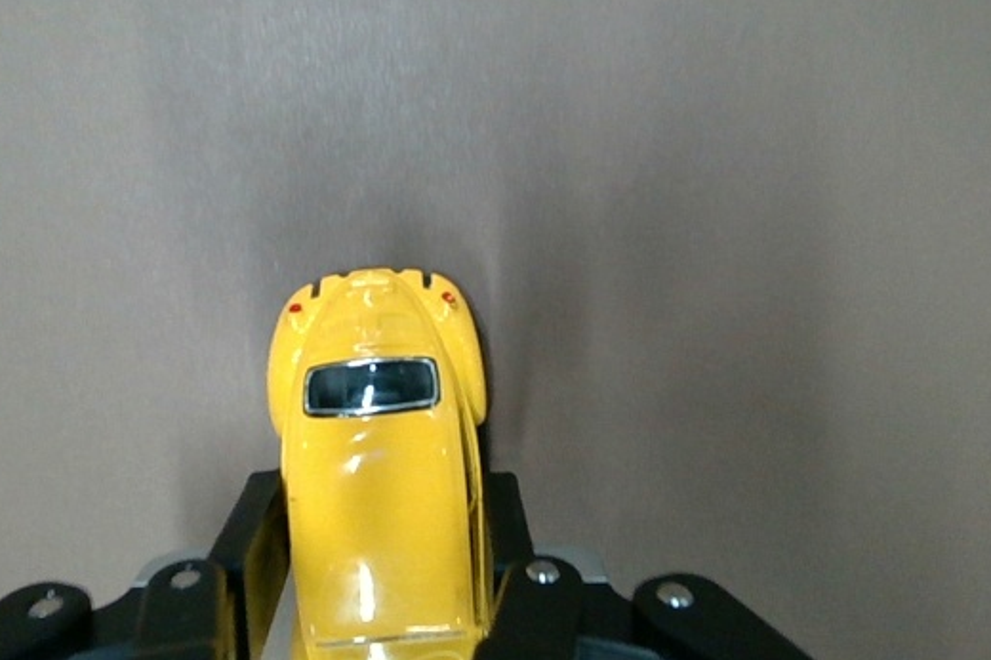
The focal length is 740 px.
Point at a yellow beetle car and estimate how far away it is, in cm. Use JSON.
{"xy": [376, 363], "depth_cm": 14.8}
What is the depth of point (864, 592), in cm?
17.2
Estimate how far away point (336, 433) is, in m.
0.145
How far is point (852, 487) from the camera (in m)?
0.170
